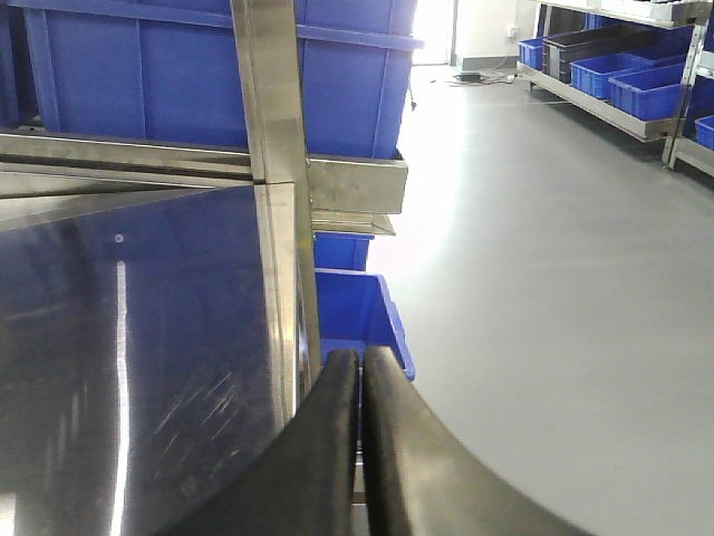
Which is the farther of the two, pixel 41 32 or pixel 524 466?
pixel 524 466

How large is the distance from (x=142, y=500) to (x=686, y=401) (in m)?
1.51

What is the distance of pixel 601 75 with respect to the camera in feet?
10.68

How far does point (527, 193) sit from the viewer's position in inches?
105.23

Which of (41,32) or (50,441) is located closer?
(50,441)

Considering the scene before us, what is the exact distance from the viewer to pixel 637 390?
1462mm

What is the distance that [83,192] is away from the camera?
25.35 inches

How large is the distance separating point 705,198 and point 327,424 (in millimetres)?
2990

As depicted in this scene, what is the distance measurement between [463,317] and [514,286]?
281mm

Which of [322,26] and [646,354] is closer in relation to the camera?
[322,26]

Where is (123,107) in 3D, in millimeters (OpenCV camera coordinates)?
(-292, -179, 699)

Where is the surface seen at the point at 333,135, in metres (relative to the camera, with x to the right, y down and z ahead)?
(-0.031, -0.155, 0.744)

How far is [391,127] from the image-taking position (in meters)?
0.75

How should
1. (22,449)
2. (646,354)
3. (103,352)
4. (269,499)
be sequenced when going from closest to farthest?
(269,499), (22,449), (103,352), (646,354)

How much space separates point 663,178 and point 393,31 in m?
2.60

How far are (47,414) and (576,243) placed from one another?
2.16m

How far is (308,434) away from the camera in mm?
82

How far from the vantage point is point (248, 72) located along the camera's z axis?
601mm

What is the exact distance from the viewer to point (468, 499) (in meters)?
0.07

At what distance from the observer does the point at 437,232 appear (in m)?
2.31

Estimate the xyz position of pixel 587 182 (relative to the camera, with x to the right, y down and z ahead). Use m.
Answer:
(1.159, -0.340, 2.783)

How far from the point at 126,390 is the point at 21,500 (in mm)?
82

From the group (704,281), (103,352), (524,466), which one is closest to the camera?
(103,352)
